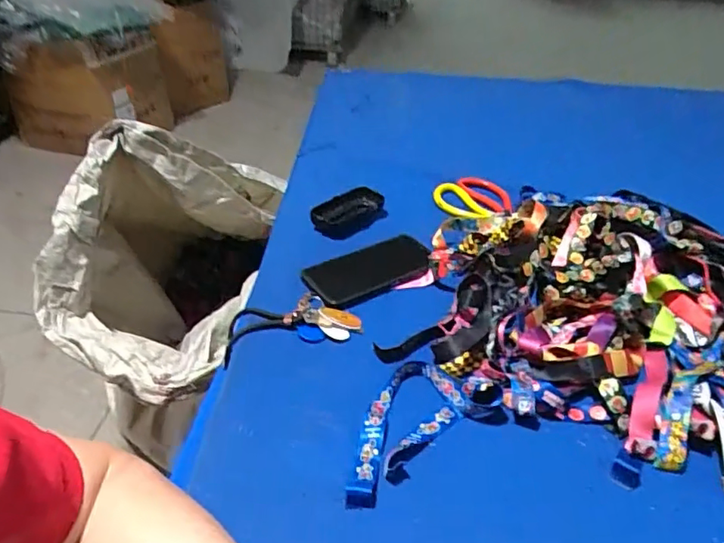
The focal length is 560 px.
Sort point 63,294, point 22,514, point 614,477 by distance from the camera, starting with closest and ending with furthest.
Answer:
point 22,514 < point 614,477 < point 63,294

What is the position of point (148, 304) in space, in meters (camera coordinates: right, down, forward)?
(-0.459, 0.071, 1.205)

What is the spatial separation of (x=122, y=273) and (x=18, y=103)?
160.7 cm

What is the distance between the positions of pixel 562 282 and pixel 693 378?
0.16m

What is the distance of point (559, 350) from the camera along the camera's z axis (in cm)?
56.3

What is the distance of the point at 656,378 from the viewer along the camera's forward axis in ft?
1.71

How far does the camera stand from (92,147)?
0.89 m

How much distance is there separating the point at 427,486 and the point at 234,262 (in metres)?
1.10

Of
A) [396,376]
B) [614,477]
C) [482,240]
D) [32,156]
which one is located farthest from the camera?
[32,156]

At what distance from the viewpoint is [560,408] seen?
516 mm

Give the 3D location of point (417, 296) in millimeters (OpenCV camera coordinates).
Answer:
(67, 30, 663)

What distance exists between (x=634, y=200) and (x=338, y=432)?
1.598ft

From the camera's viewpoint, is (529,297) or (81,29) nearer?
(529,297)

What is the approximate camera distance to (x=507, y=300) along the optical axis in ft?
2.00

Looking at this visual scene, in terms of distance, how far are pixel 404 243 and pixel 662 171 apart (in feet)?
3.24

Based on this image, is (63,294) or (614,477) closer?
(614,477)

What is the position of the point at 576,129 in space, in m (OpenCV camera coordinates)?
(0.544, -0.359, 1.403)

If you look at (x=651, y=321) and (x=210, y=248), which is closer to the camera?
(x=651, y=321)

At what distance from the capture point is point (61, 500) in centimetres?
35.1

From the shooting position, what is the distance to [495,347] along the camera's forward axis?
568 millimetres

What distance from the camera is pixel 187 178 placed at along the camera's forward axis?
958mm

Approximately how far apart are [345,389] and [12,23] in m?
2.29

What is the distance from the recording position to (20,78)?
2217mm
